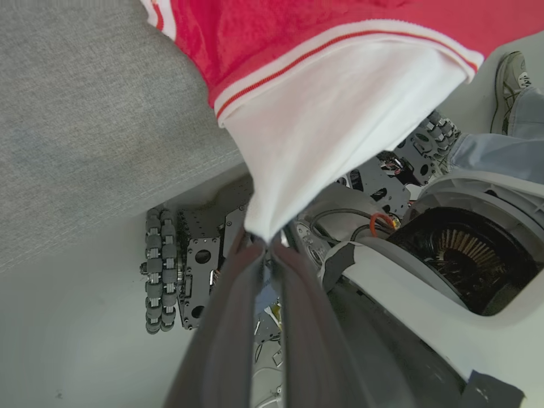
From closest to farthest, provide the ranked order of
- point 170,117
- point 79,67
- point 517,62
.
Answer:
point 79,67
point 170,117
point 517,62

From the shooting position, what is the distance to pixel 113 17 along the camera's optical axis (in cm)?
14.1

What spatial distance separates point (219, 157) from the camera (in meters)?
0.211

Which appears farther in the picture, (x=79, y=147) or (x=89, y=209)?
(x=89, y=209)

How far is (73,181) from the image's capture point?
0.170 m

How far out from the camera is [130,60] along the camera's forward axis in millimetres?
154

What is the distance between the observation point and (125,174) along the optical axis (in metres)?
0.185

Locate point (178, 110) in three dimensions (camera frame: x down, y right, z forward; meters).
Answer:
(-0.063, -0.062, 0.180)

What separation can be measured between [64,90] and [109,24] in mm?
45

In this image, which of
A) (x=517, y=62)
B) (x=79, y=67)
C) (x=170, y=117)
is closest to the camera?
(x=79, y=67)

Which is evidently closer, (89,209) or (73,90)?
(73,90)

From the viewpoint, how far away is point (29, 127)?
14.5 centimetres

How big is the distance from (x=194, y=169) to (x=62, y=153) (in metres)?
0.084

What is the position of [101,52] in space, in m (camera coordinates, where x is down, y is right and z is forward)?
(-0.085, -0.096, 0.145)

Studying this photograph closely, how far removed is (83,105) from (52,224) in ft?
0.279

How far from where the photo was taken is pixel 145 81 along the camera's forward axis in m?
0.163

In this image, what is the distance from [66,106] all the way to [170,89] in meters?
0.060

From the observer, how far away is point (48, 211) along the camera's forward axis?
6.78 inches

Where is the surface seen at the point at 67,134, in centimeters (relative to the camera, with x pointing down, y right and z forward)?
(-4.2, -12.2, 15.6)

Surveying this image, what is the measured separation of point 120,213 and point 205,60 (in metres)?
0.124

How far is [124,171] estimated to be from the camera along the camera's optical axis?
0.184 metres

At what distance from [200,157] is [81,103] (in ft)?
0.266

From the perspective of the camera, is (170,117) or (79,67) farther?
(170,117)
